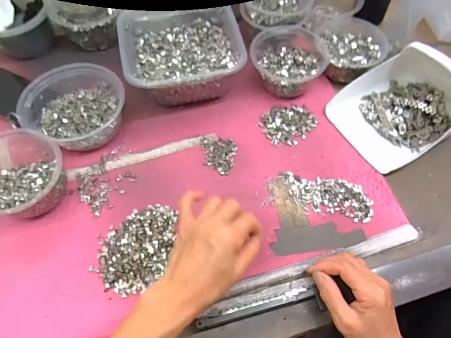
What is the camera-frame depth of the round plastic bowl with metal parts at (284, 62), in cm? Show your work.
Edges: (250, 57), (329, 58)
Real size parallel to the image plane ≈ 12.7 cm
Size in the image = √((329 − 250)² + (58 − 57)²) = 79 px
Focal length ≈ 330 px
Depth = focal length × real size / size in the image = 330 × 12.7 / 79 = 53.1 cm
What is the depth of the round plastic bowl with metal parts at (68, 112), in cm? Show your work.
Edges: (10, 114), (121, 114)
Real size parallel to the image plane ≈ 15.9 cm
Size in the image = 121 − 10 = 111 px
Depth = focal length × real size / size in the image = 330 × 15.9 / 111 = 47.3 cm
